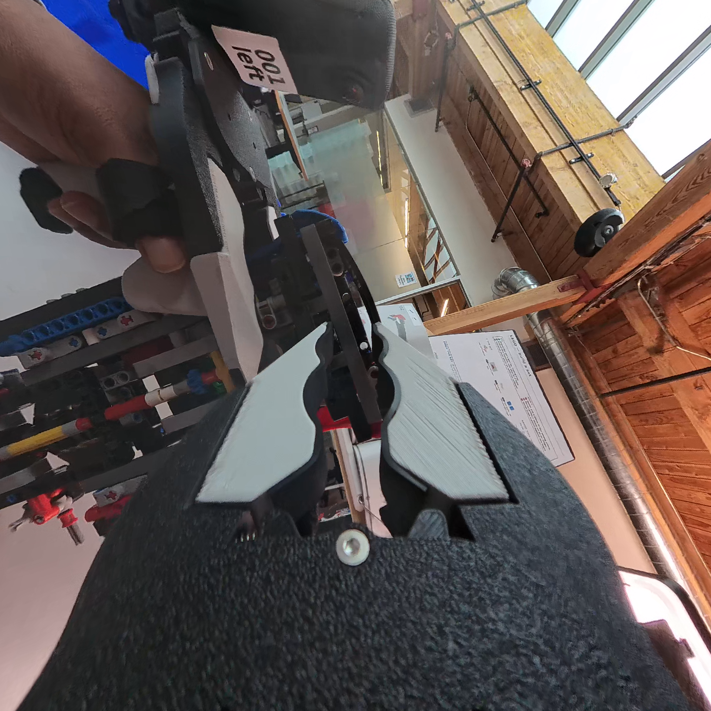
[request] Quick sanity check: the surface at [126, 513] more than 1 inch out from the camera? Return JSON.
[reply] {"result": true}
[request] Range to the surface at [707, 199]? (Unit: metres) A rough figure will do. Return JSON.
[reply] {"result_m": 1.68}
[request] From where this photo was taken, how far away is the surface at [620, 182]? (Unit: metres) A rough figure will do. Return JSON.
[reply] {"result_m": 2.94}
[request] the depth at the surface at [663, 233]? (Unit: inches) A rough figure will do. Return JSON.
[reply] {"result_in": 76}
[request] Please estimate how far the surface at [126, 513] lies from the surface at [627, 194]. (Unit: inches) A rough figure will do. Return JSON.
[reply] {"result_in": 166}
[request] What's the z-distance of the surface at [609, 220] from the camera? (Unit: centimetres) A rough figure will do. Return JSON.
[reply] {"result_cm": 245}
